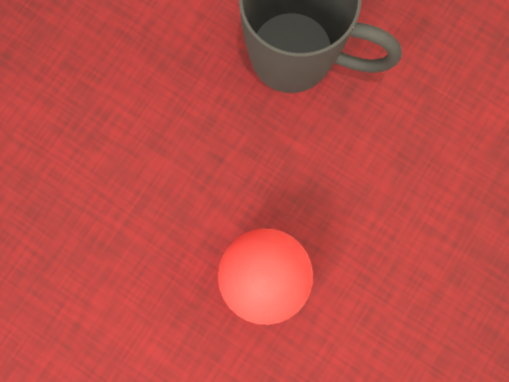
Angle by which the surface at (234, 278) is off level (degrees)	40
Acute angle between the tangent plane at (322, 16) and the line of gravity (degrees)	6
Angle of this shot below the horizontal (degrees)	82
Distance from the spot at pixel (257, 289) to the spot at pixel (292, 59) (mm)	150
